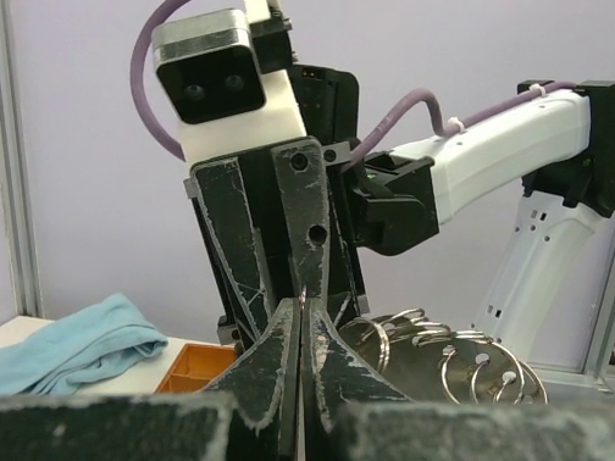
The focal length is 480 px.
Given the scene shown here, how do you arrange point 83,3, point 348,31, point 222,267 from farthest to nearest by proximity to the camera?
point 83,3 → point 348,31 → point 222,267

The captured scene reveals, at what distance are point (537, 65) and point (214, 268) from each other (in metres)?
0.655

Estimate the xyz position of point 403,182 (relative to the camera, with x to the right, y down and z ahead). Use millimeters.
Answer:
(66, -33, 328)

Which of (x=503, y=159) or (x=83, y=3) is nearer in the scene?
(x=503, y=159)

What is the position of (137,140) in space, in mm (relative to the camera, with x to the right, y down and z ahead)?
(-287, -151, 806)

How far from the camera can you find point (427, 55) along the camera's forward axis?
709 millimetres

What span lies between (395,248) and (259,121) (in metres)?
0.151

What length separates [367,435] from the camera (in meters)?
0.036

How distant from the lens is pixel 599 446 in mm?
31

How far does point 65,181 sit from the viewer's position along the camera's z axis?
845 millimetres

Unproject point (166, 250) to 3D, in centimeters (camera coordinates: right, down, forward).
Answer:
(-25.0, 3.6, 84.6)

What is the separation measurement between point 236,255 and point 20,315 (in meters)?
0.877

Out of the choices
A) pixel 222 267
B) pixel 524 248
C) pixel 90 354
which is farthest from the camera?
pixel 90 354

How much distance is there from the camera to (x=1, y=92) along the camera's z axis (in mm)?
800

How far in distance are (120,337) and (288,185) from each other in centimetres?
58.9

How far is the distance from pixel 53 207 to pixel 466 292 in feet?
2.447

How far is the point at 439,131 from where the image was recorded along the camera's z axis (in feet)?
1.248

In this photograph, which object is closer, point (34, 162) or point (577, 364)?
point (577, 364)

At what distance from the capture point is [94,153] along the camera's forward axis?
82.3cm

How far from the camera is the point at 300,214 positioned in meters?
0.205

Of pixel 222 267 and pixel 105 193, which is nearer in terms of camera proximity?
pixel 222 267

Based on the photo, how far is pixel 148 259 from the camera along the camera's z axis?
0.856 metres

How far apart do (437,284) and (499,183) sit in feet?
1.433
